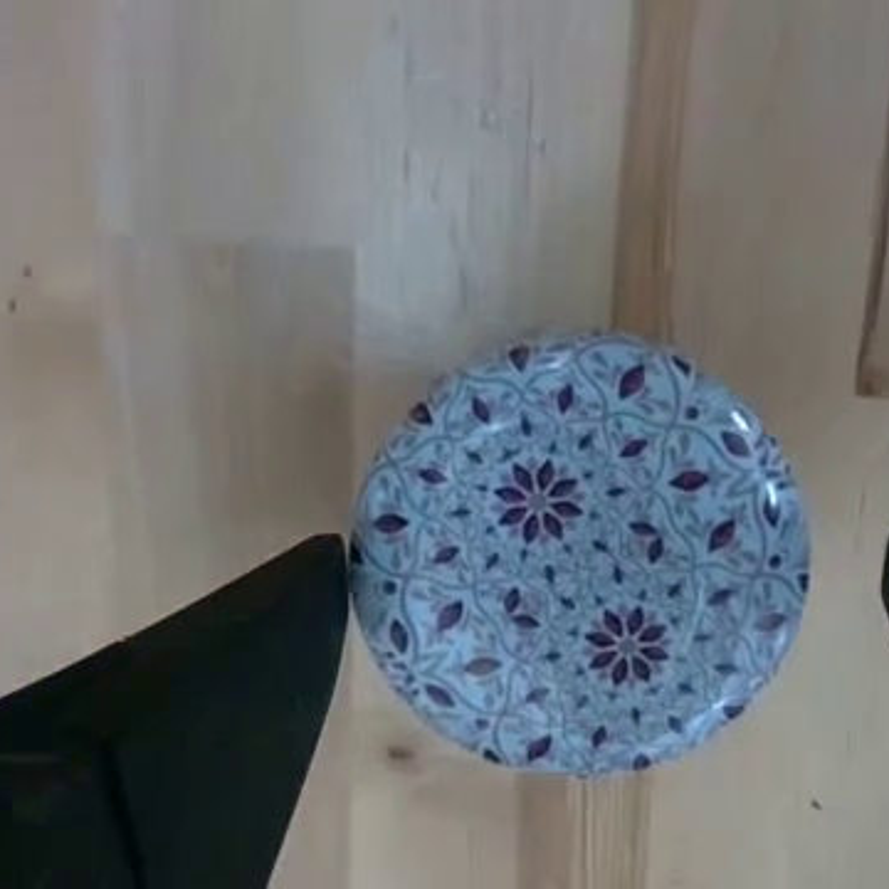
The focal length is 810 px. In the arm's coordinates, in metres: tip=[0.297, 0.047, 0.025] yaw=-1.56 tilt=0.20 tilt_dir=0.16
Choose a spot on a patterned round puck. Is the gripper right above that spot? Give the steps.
Patterned round puck: at (579, 549)
Spot straight below the gripper: (641, 582)
Gap right in the image ≈ -0.009 m
Gap up in the image ≈ 0.006 m
Image right, in the arm's axes = (cos(yaw), sin(yaw)) = (cos(-1.56), sin(-1.56)) = (0.011, -1.000)
Image up, in the arm's axes = (-sin(yaw), cos(yaw)) = (1.000, 0.011)
Move = gap right × image right + gap up × image up = -0.009 × (0.011, -1.000) + 0.006 × (1.000, 0.011) = (0.006, 0.009) m
New position = tip + move = (0.297, 0.047) + (0.006, 0.009) = (0.303, 0.056) m
Distance to move = √(0.006² + 0.009²) = 0.011 m
Lined up (within 0.02 m)? 0.011 < 0.02, so yes
